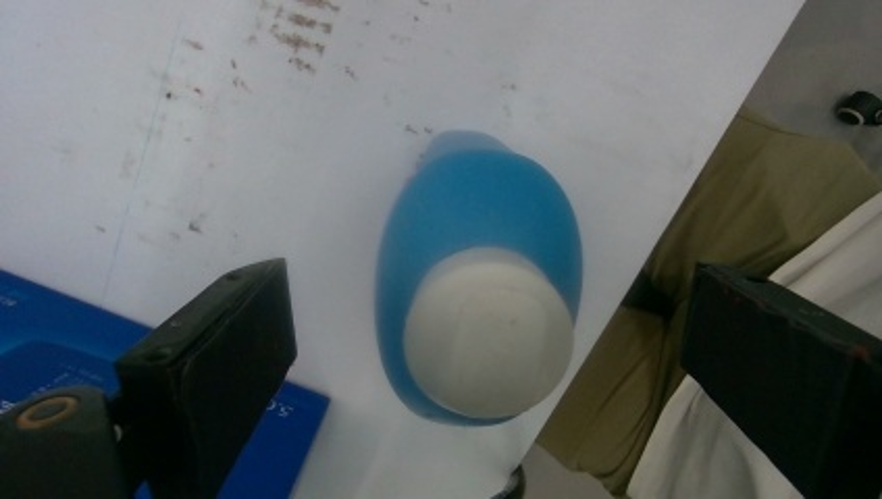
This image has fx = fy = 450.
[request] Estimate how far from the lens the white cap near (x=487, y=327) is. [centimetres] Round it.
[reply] Around 8 cm
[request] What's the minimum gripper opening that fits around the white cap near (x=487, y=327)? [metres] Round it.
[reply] Around 0.03 m
